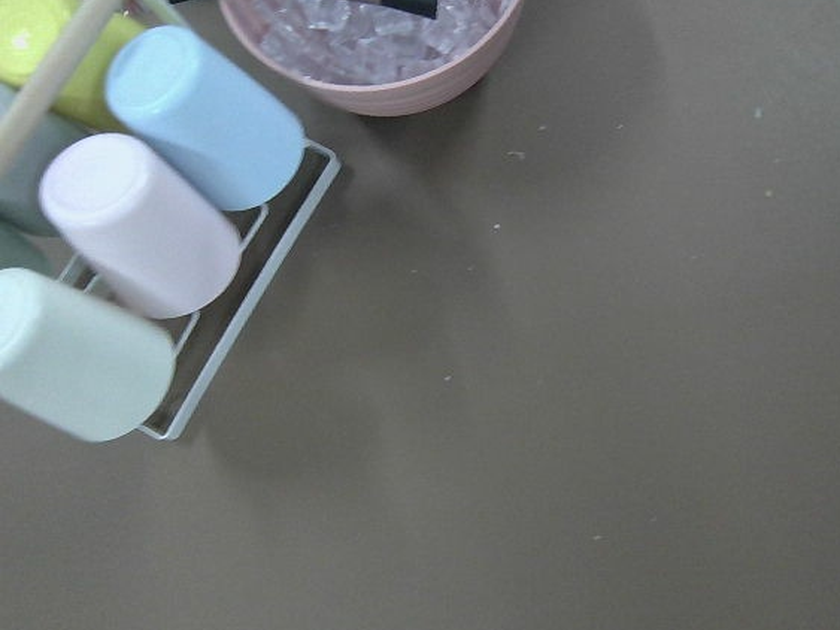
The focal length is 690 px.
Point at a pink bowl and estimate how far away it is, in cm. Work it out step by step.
Location: (381, 23)
Edges: (232, 32), (512, 32)
Size in pixels = 512 - 232 = 280 px
True size ≈ 18.0 cm
Depth = focal length × true size / size in pixels = 690 × 18.0 / 280 = 44.4 cm
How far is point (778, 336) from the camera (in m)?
0.437
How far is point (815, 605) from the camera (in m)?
0.398
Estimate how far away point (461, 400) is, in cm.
45.0
